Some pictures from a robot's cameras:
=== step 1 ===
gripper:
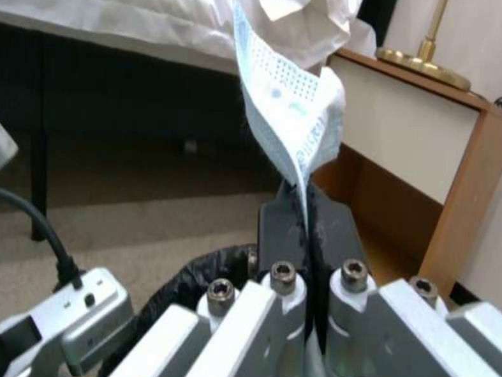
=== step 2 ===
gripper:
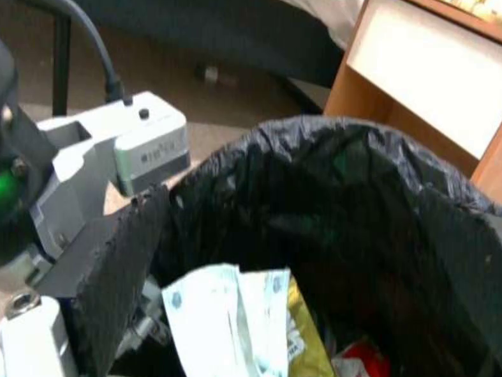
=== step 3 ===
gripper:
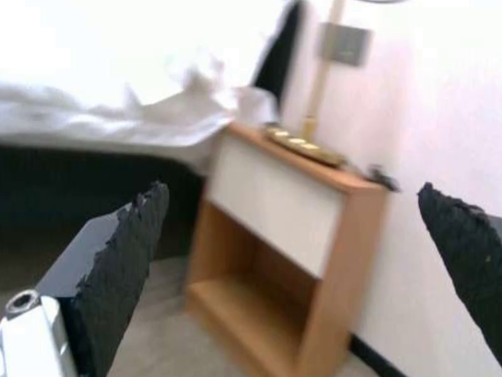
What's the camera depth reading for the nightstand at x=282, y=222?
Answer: 27.3 inches from the camera.
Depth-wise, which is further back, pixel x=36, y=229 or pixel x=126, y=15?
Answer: Pixel x=36, y=229 is further.
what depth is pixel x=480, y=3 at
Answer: Approximately 30.1 inches.
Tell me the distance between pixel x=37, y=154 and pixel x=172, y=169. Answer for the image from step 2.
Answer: roughly 2.6 inches
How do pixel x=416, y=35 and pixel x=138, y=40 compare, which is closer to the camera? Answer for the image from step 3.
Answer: Pixel x=138, y=40 is closest.
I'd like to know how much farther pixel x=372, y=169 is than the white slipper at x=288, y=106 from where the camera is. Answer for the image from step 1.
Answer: 36.6 inches behind.
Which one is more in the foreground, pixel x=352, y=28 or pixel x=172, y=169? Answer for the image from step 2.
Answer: Should be pixel x=172, y=169.
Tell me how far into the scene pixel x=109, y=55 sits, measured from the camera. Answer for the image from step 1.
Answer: The depth is 24.3 inches.
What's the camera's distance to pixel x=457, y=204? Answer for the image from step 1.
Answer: Roughly 23.8 inches.
